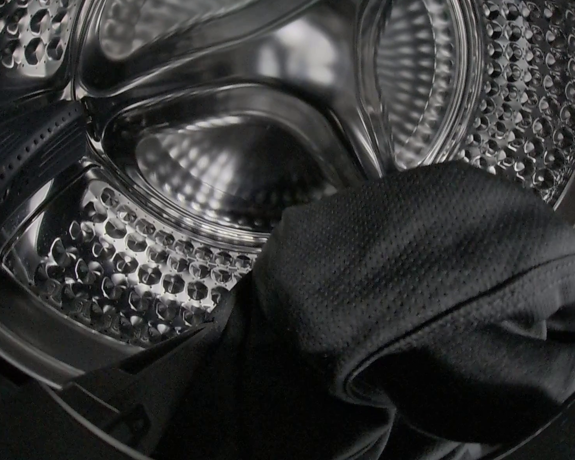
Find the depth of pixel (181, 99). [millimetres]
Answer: 168 mm.
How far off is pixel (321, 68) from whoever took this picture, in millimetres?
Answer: Looks like 157 mm.
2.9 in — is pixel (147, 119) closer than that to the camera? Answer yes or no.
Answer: no
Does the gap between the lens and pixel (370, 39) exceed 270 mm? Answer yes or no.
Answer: no
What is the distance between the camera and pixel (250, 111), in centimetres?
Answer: About 18.5 cm.
